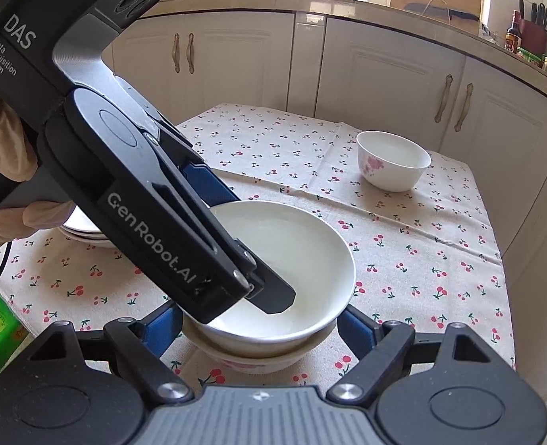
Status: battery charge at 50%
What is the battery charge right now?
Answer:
The battery charge is 50%.
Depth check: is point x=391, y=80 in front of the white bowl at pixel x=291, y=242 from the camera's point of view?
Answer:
no
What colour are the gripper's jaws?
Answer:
Black
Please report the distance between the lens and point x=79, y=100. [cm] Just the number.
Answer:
6.4
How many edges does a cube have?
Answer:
A cube has 12 edges.
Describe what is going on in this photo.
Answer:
A black gripper is reaching over a pale, speckled table, with its jaws at a round white bowl-like dish. Another pale dish sits farther back, and part of a stack of plates shows at the left. Light cabinets with metal handles stand behind the table.
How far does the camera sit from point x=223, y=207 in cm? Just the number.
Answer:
18.2
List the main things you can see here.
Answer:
Gripper, bowl-like dishes, plates, table, cabinets, part of a hand
